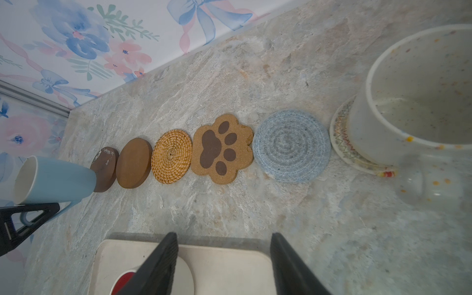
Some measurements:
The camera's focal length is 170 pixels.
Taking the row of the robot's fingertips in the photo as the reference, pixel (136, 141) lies above it.
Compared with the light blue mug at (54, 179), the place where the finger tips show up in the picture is lower.
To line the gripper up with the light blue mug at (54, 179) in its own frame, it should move 32.1 cm to the left and 10.6 cm down.
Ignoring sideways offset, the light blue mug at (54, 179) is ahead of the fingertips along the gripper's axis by 20.0 cm.
